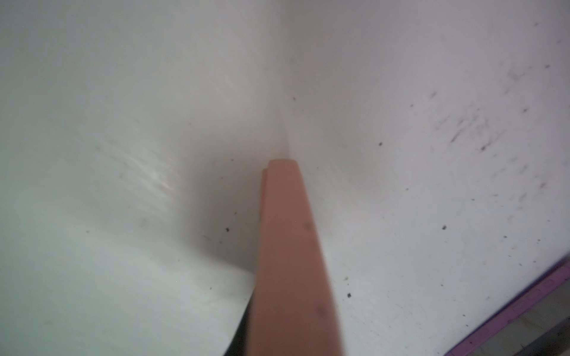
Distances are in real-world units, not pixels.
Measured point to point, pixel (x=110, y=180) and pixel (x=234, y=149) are four centimetres apart.
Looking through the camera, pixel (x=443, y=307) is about sixteen centimetres away.
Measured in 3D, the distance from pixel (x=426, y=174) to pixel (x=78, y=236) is fifteen centimetres.
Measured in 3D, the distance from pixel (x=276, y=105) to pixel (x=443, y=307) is nineteen centimetres.
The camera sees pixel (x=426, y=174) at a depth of ten centimetres.
